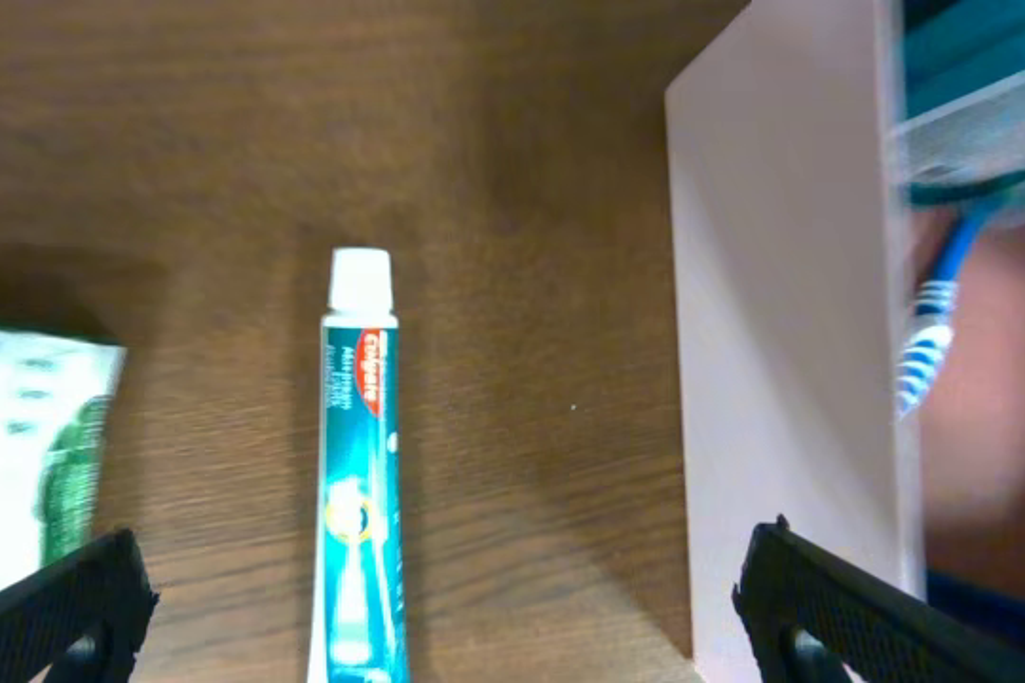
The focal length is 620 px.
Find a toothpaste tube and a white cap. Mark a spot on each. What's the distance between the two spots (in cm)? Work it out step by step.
Toothpaste tube: at (357, 653), depth ~ 18.1 cm
White cap: at (361, 281), depth ~ 17.8 cm
Offset across the image ~ 10.9 cm
Depth offset = 18.1 - 17.8 = 0.3 cm
Straight-line distance = sqrt(offset across the image**2 + depth offset**2) = sqrt(10.9**2 + 0.3**2) = 10.9 cm
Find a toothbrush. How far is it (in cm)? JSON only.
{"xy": [931, 338], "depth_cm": 20.0}
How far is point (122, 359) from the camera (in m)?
0.19
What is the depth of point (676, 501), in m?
0.20
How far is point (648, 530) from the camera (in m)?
0.20
